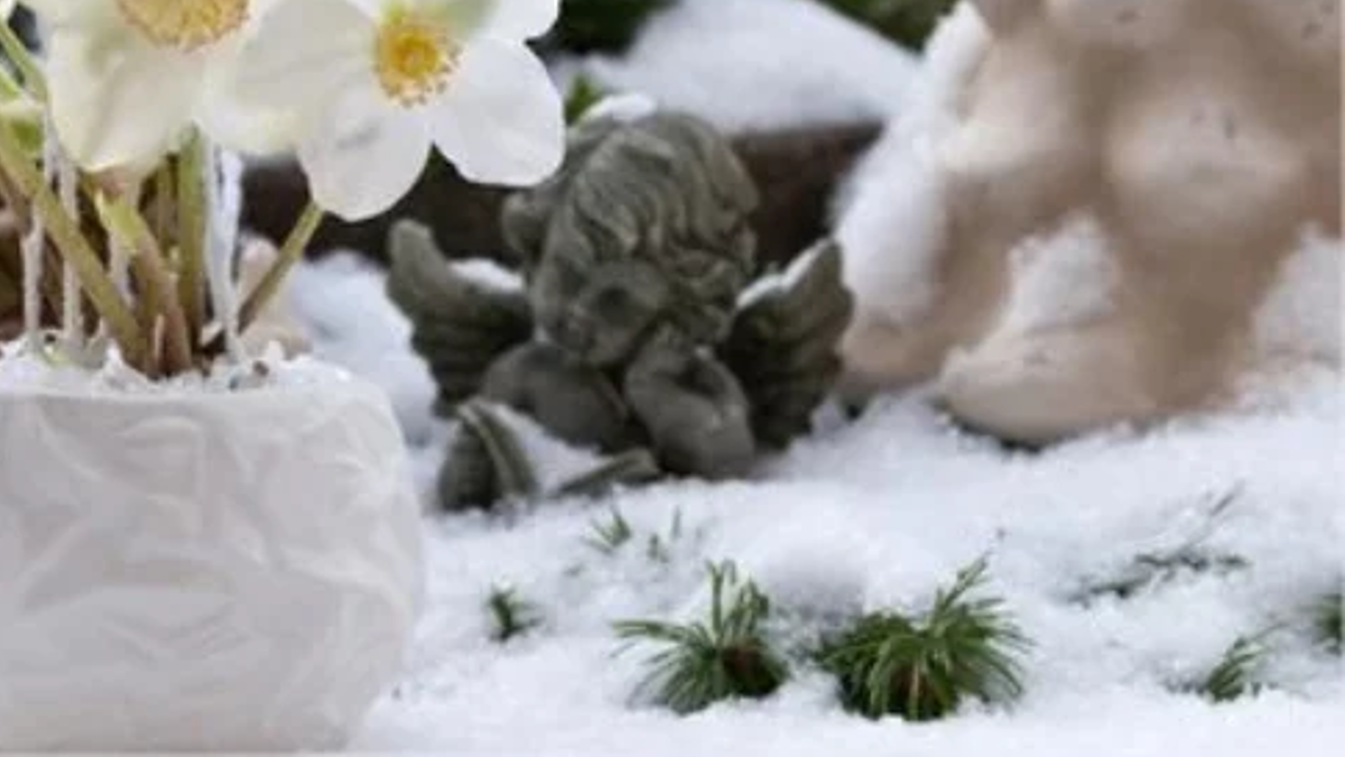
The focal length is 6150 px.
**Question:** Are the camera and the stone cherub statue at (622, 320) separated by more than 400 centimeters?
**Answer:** No.

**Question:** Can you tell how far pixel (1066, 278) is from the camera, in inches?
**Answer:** 63.4 inches.

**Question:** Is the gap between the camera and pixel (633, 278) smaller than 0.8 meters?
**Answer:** No.

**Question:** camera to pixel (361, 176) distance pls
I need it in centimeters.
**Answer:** Approximately 125.5 centimeters.

